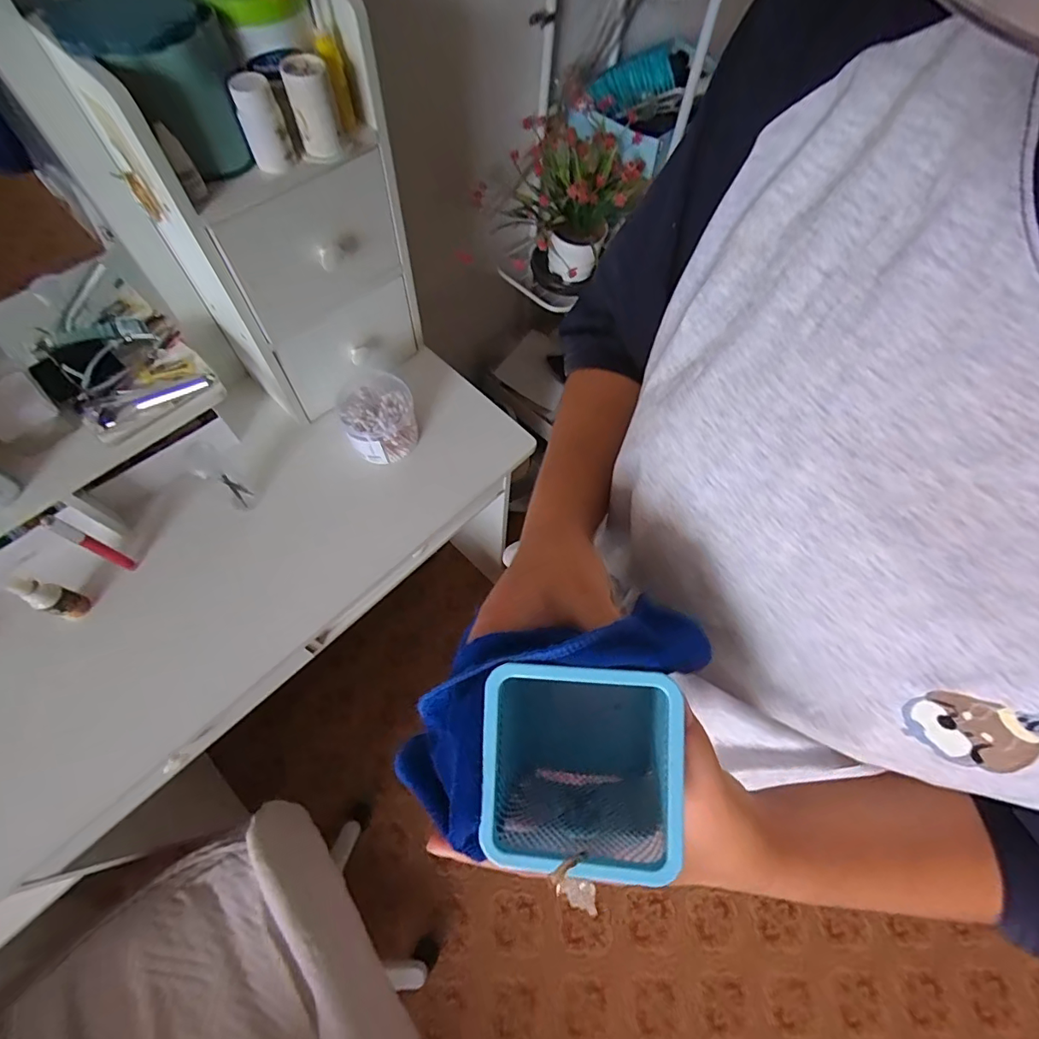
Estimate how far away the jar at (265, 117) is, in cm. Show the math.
Opposite edges: (241, 71), (282, 174)
Actual size ≈ 9.8 cm
Size in the image = √((282 − 241)² + (174 − 71)²) = 111 px
Focal length ≈ 500 px
Distance = focal length × actual size / size in the image = 500 × 9.8 / 111 = 44.1 cm
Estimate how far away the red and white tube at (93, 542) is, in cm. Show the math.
Opposite edges: (42, 517), (136, 568)
Actual size ≈ 12.1 cm
Size in the image = √((136 − 42)² + (568 − 517)²) = 107 px
Distance = focal length × actual size / size in the image = 500 × 12.1 / 107 = 56.5 cm
